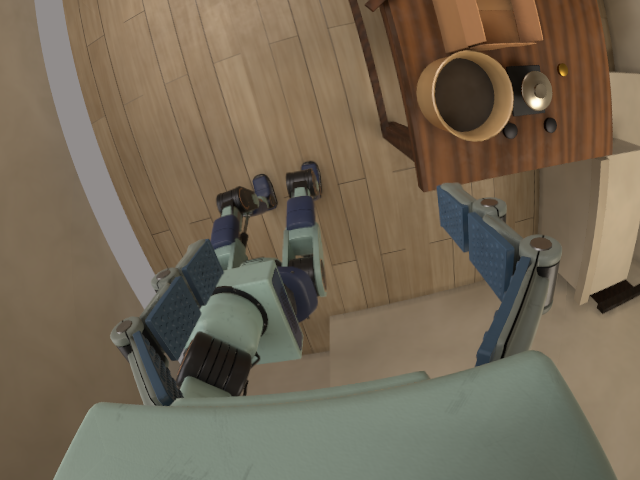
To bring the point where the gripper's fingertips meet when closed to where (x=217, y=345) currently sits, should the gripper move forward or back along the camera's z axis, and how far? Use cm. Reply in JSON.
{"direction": "forward", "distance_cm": 30.4}

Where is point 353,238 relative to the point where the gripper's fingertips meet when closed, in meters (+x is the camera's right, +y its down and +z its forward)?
(0.177, -0.005, 1.512)

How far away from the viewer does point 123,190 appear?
1.568 metres

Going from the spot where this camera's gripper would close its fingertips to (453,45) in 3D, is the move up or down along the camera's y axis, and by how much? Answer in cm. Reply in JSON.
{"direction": "up", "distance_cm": 41.4}

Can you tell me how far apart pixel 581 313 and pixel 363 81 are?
5.426 feet

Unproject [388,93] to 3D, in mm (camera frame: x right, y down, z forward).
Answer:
(320, -685, 1350)

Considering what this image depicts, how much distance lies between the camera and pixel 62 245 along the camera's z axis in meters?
1.333

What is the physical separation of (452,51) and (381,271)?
4.406ft

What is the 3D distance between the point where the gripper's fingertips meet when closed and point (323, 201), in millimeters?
1437

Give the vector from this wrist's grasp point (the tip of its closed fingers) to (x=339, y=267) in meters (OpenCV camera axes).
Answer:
(0.107, 0.157, 1.592)

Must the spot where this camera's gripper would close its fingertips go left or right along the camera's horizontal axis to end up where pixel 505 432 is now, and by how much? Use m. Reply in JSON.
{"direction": "right", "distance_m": 0.022}

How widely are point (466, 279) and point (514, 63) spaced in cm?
143.6

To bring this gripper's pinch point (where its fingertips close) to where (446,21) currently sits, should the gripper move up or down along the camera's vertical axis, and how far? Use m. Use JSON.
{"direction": "up", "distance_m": 0.467}

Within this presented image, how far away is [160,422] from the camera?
0.045 m

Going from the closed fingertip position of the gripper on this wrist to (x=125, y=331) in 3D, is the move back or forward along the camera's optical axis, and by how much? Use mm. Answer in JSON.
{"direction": "back", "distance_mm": 64}

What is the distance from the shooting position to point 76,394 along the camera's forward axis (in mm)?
1155

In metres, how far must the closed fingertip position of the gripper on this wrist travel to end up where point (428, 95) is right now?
0.541

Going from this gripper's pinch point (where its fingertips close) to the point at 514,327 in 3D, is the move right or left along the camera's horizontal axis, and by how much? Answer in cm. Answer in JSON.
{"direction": "right", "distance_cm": 4.7}

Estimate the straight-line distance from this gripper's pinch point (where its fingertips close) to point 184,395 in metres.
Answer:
0.357

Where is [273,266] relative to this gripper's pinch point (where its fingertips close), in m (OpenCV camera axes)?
(-0.095, 0.056, 0.458)
